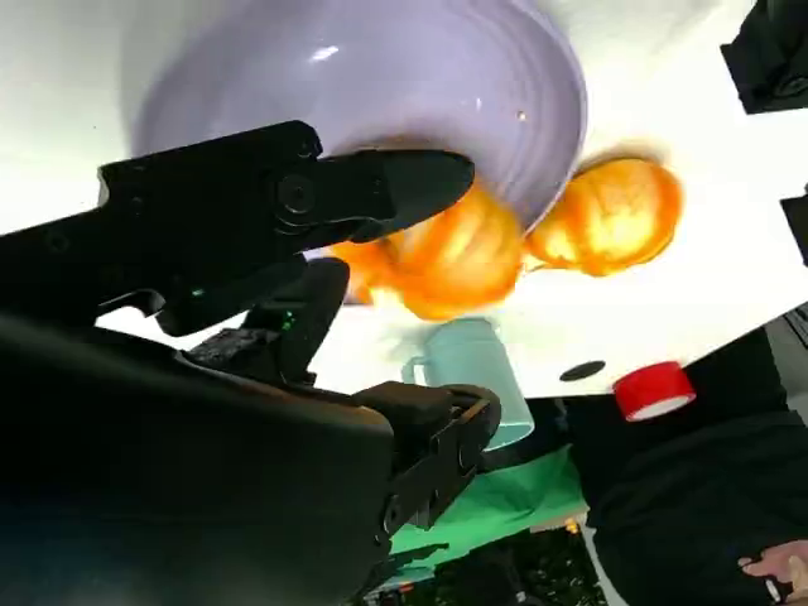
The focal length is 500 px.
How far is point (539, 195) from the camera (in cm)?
25.5
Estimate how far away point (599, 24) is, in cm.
20.3
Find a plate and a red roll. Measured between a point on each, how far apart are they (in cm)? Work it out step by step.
Plate: pixel (379, 77), depth ≈ 20.2 cm
Red roll: pixel (654, 389), depth ≈ 64.9 cm
Offset across the image ≈ 39.6 cm
Depth offset = 64.9 − 20.2 = 44.7 cm
Total distance = √(offset across the image² + depth offset²) = √(39.6² + 44.7²) = 59.7 cm
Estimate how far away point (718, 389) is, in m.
0.803
